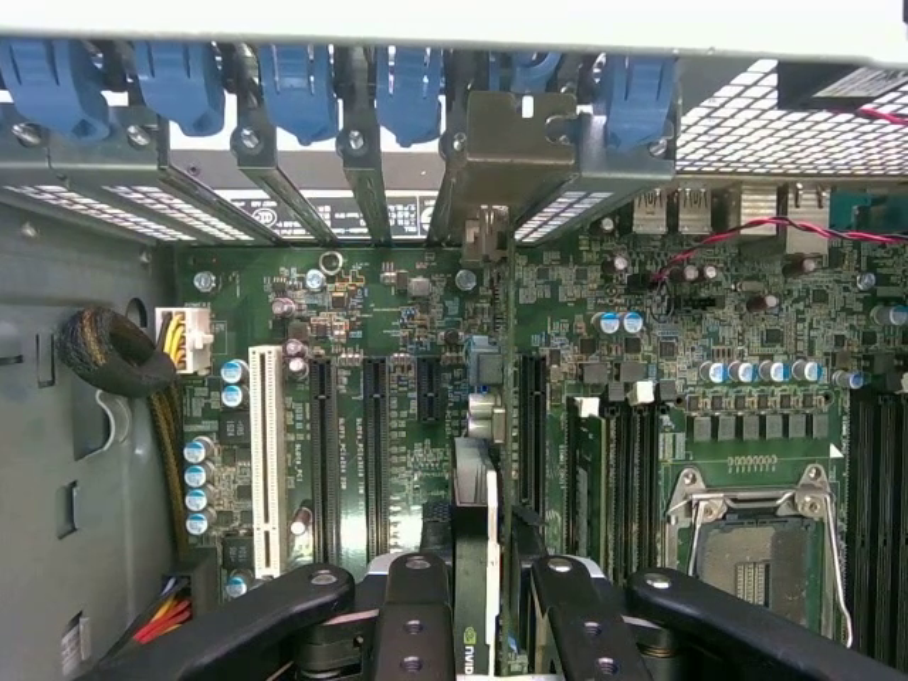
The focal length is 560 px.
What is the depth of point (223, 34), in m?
0.069
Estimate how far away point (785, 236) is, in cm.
20.1
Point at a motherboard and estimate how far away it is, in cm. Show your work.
Pixel: (663, 403)
Edge pixels: (183, 388), (880, 443)
Size in the image = √((880 − 183)² + (443 − 388)²) = 699 px
Physical size ≈ 28.8 cm
Depth = focal length × physical size ÷ size in the image = 560 × 28.8 ÷ 699 = 23.1 cm
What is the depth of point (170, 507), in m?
0.213
